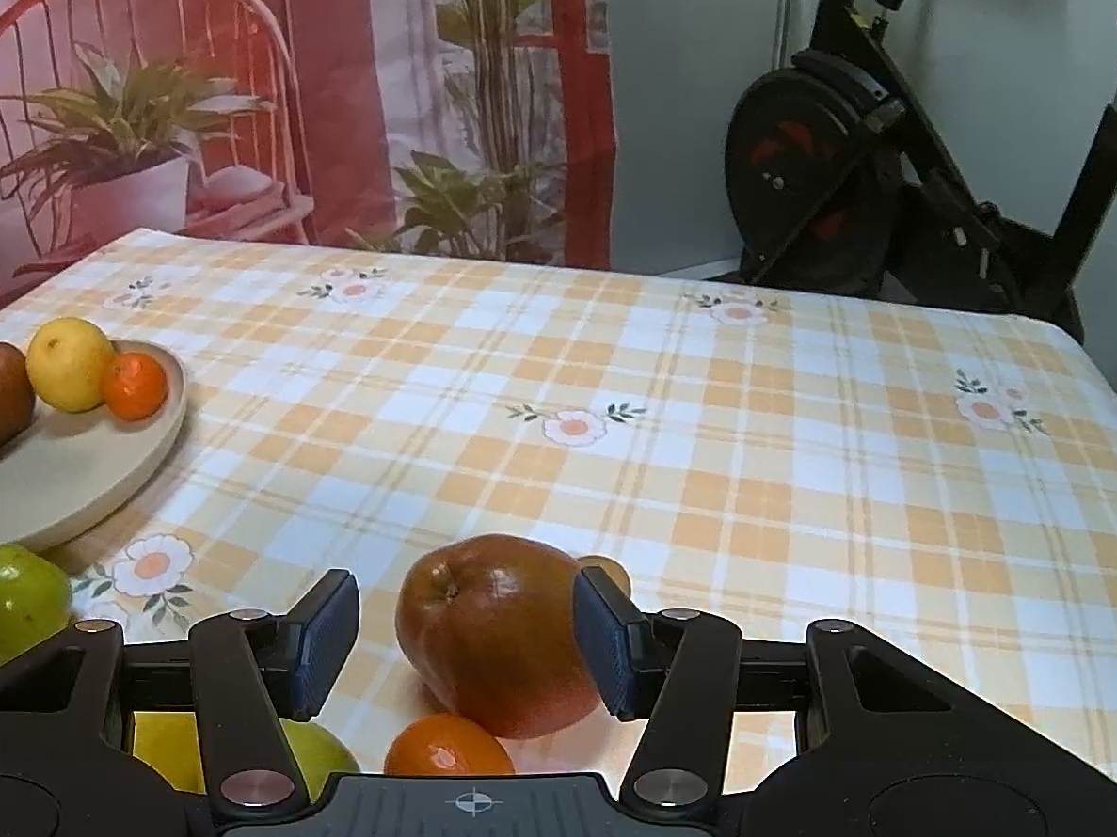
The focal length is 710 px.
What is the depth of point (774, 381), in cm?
36.3
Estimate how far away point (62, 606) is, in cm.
24.2
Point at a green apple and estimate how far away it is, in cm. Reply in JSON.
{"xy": [17, 600], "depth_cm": 22.6}
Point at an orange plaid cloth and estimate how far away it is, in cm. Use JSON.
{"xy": [686, 437], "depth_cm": 33.1}
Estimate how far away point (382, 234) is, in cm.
92.9
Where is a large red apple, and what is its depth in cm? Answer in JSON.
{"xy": [498, 635], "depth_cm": 18.3}
